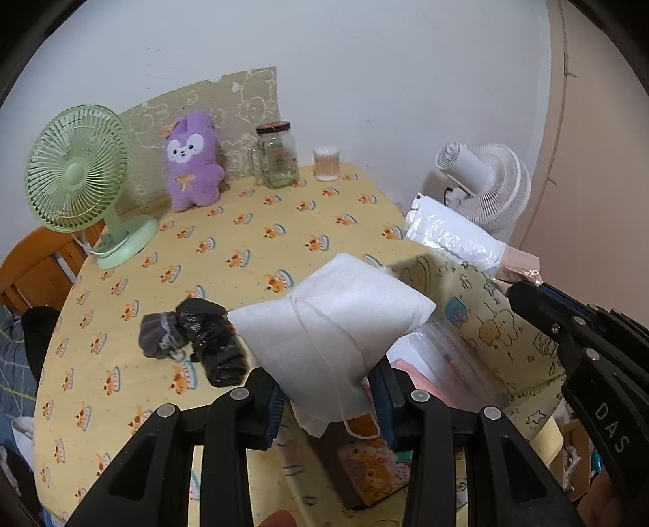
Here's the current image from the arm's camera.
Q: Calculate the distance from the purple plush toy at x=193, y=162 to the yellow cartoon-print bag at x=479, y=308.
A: About 53.9 cm.
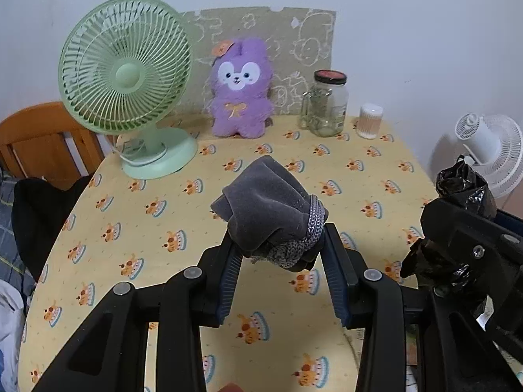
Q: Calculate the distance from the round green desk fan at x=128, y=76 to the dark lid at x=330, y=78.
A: About 36.7 cm.
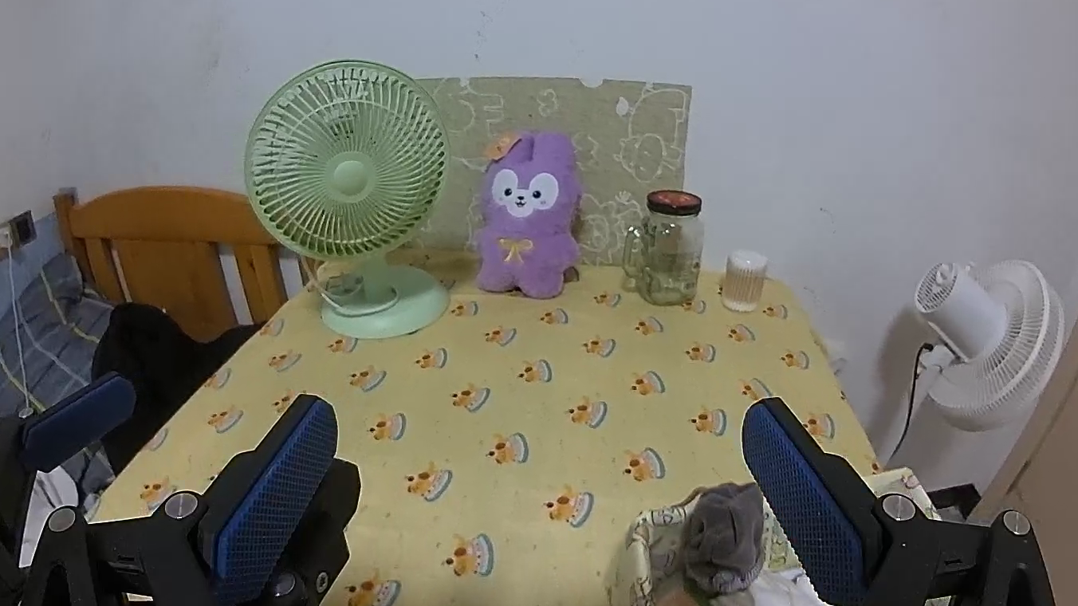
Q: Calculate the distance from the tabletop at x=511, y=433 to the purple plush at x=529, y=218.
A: About 29.2 cm.
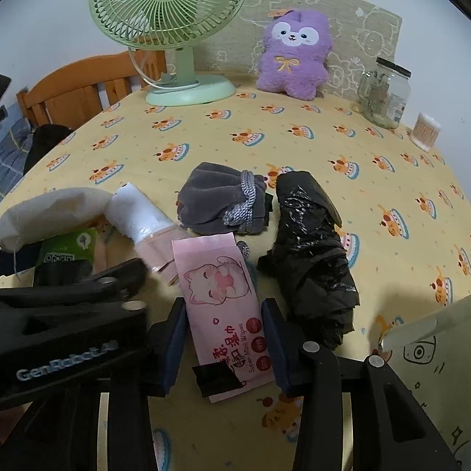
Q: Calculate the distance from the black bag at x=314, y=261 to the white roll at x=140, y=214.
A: About 11.5 cm.
